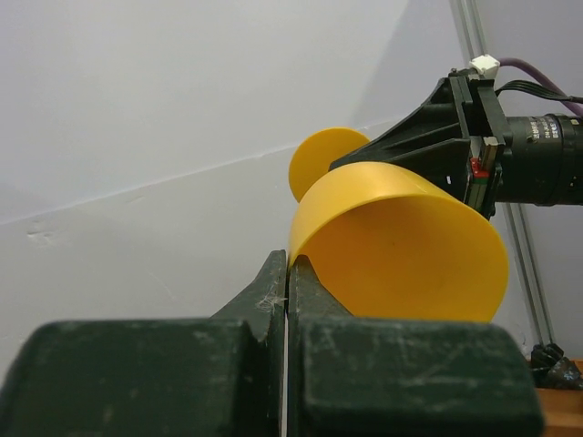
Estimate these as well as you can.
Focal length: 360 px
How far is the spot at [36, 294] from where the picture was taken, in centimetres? 45.5 centimetres
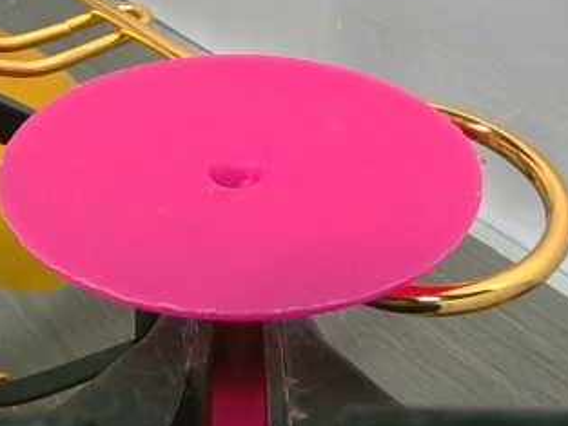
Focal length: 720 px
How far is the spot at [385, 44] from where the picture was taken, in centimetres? 47.7 centimetres
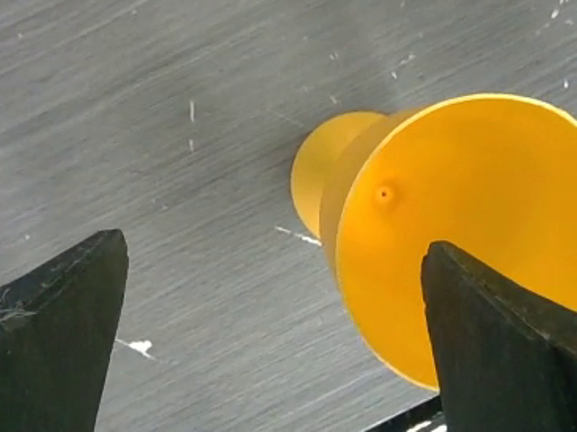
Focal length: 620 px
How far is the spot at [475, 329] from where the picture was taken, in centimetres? 11.1 centimetres
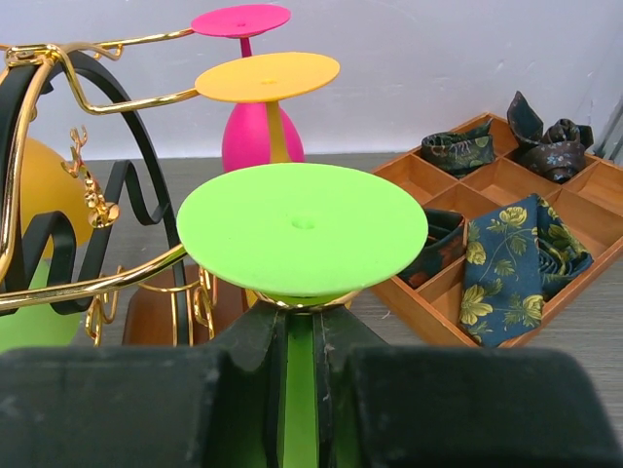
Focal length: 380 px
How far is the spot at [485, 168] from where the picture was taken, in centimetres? 49.2 centimetres
